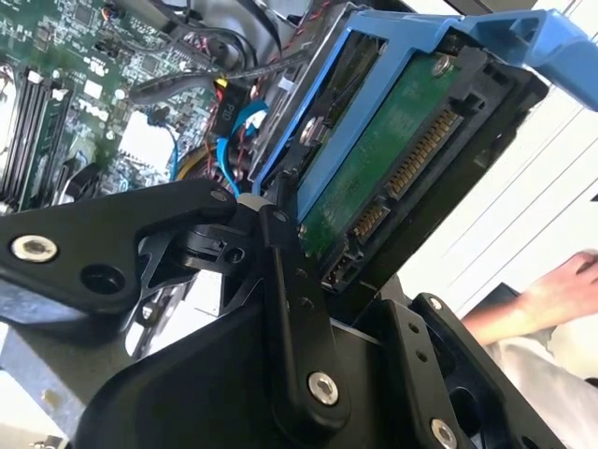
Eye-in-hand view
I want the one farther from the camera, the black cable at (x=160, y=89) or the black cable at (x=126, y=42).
black cable at (x=126, y=42)
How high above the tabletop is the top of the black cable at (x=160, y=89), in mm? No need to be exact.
176
